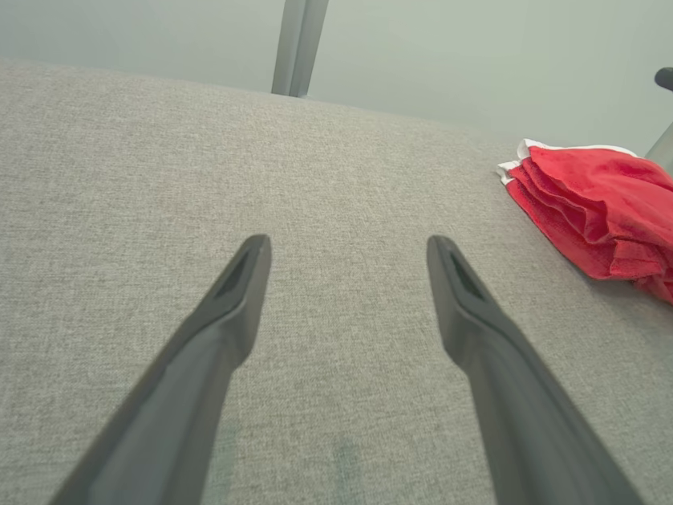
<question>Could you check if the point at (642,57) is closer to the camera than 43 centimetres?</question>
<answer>No.</answer>
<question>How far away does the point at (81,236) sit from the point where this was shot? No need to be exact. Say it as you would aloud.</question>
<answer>Nineteen centimetres.</answer>
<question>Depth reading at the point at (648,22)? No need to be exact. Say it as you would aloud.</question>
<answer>Seventy-four centimetres.</answer>
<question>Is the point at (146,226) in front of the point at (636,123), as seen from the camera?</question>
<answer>Yes.</answer>
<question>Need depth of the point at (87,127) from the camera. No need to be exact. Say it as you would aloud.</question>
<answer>Twenty-five centimetres.</answer>
